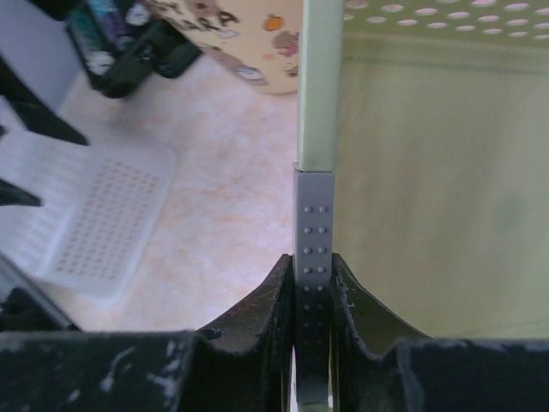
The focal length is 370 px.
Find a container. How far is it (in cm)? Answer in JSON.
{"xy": [509, 106], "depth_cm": 21.6}
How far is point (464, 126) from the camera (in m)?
0.212
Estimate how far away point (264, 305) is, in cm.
9.0
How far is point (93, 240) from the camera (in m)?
0.501
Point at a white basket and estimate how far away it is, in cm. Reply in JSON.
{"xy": [74, 240], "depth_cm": 48.4}
